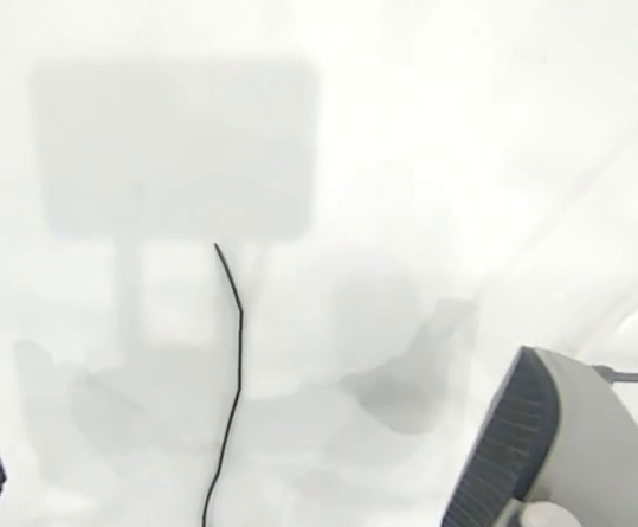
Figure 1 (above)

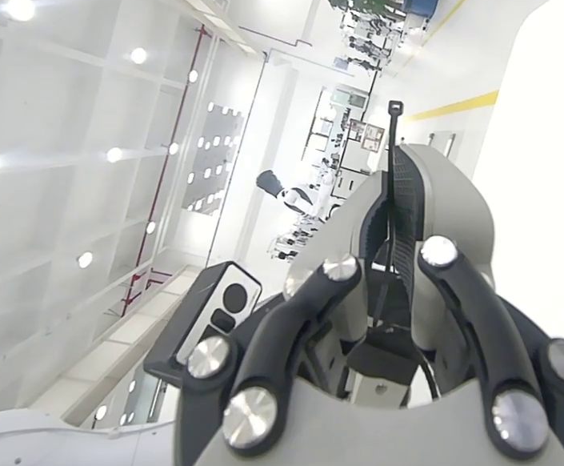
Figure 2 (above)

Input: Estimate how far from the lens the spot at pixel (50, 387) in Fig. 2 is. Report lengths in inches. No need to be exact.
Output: 278 in
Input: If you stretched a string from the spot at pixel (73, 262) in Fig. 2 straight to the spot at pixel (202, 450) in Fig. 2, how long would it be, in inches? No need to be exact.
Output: 286 in
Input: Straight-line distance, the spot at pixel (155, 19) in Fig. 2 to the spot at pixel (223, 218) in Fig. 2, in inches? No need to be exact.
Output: 148 in
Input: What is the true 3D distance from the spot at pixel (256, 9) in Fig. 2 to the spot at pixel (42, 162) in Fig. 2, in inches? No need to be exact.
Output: 167 in
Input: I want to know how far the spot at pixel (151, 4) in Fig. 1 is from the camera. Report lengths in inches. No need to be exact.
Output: 5 in
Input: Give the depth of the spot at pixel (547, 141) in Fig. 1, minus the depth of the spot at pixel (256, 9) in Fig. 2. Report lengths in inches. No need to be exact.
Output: -258 in
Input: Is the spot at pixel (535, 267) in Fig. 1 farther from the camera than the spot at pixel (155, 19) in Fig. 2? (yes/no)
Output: no
